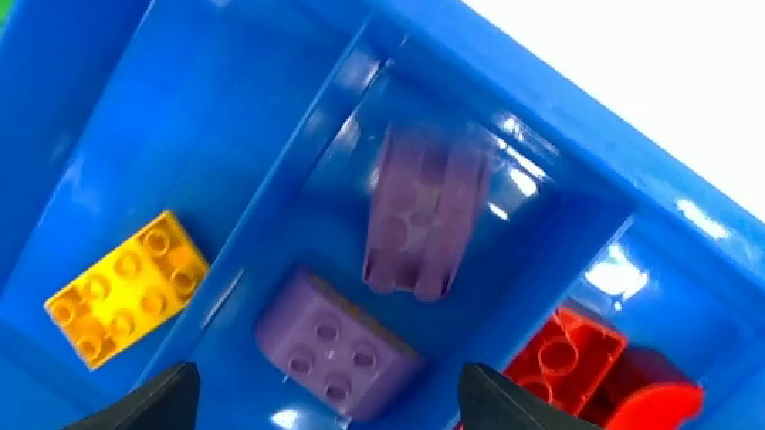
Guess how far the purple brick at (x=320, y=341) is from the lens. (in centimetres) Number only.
19.8

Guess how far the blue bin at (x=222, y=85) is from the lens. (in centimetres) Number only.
20.4

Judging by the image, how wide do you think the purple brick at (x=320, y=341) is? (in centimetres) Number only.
3.4

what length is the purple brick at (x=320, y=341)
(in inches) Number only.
2.2

